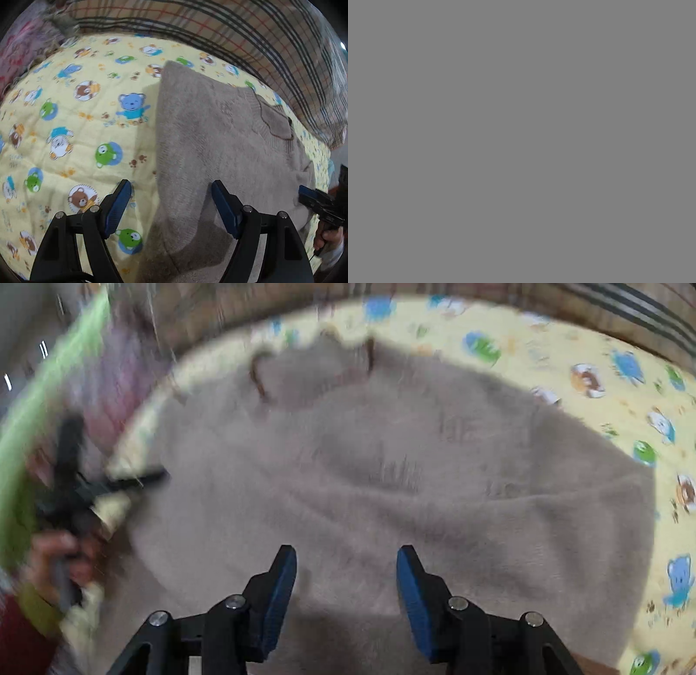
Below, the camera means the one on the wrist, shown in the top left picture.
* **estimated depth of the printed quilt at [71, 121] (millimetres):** 102
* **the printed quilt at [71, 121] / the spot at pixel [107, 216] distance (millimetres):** 94
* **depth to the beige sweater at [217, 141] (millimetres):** 120
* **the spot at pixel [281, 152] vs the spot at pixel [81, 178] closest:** spot at pixel [81, 178]
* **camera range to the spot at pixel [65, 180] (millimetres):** 87
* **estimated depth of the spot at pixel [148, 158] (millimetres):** 116
